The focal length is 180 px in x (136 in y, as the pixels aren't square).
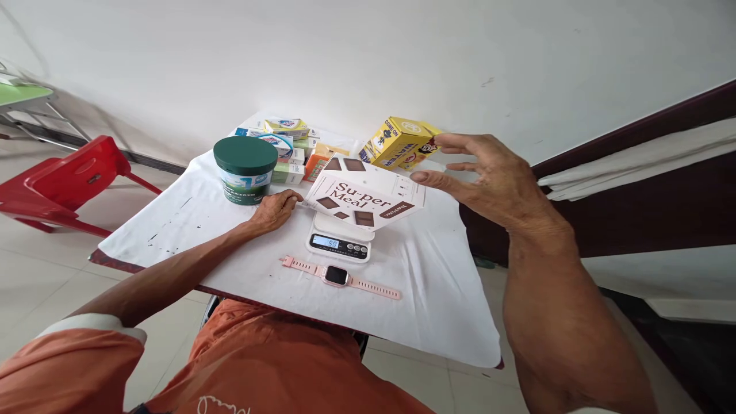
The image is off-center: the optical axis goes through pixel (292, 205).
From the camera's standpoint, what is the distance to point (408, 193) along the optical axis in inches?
11.20

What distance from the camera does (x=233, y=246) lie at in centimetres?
30.1

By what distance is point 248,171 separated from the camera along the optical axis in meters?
0.290

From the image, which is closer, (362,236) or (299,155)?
(362,236)

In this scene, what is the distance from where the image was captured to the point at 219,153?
11.22 inches

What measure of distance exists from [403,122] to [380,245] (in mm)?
413

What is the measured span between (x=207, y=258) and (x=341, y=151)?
396 millimetres

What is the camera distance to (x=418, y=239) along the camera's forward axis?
0.444m

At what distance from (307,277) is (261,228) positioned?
5.76 inches

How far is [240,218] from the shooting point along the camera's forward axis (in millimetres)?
389

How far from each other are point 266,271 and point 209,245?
0.117m

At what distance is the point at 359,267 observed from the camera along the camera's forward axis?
0.366 m

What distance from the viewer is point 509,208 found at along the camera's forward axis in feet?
0.599

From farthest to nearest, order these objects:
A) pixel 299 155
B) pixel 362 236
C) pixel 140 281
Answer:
1. pixel 299 155
2. pixel 362 236
3. pixel 140 281

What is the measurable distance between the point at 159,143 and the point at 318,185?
108.7cm

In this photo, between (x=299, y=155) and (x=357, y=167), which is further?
(x=299, y=155)

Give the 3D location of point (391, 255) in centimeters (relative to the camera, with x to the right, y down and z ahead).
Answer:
(21.4, 14.5, 40.1)

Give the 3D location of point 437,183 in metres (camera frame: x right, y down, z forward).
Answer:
(0.159, -0.031, 0.202)

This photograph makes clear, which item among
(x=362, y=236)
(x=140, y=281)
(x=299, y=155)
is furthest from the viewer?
(x=299, y=155)

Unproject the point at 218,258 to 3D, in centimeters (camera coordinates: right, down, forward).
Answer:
(-11.7, 11.1, 29.3)

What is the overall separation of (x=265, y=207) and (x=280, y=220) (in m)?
0.042

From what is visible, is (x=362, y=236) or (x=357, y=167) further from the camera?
(x=362, y=236)

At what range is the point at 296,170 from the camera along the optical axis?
43.0 centimetres
